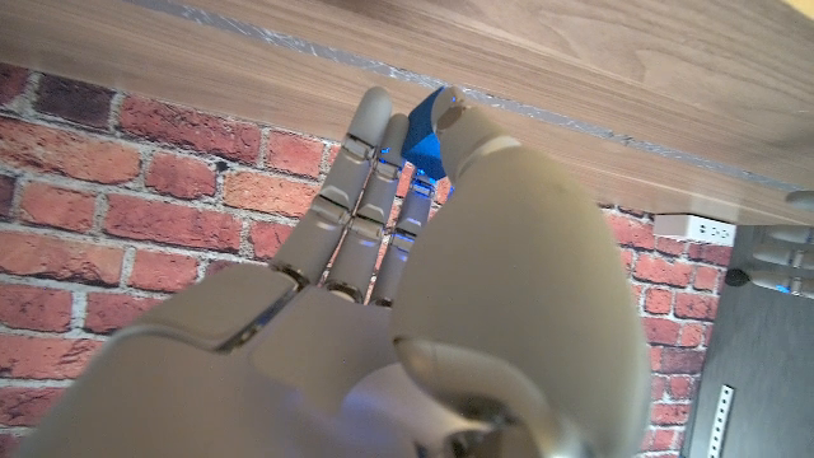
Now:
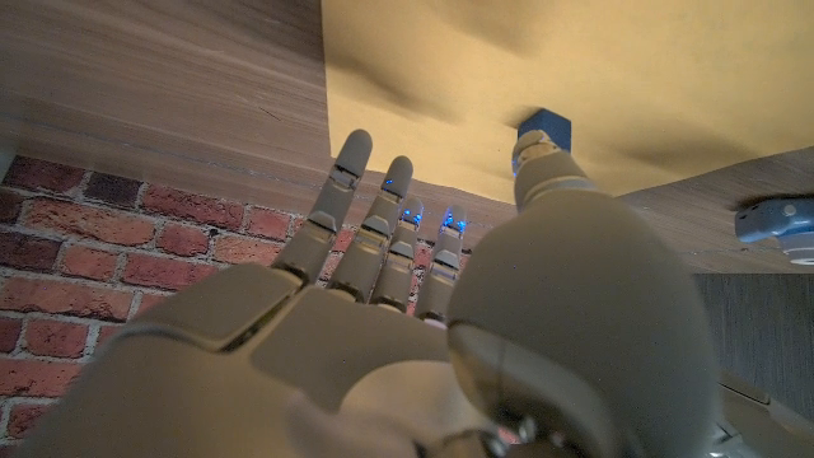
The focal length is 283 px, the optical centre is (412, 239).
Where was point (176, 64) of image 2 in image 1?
out of view
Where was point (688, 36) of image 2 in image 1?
out of view
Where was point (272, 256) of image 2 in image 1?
[302, 201]
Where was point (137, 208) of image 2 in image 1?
[113, 129]
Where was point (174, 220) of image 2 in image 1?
[166, 148]
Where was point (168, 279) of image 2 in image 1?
[167, 230]
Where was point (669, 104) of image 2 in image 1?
out of view
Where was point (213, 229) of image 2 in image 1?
[220, 162]
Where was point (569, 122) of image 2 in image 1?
out of view
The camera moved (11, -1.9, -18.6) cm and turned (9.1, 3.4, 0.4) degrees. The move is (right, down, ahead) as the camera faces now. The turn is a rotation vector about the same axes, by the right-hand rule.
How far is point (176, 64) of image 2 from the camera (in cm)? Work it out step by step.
Same point in image 1: out of view, so can't triangulate
Depth by eye ≈ 20.2 cm
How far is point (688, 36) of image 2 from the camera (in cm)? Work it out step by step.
Same point in image 1: out of view, so can't triangulate
Depth by eye ≈ 12.8 cm
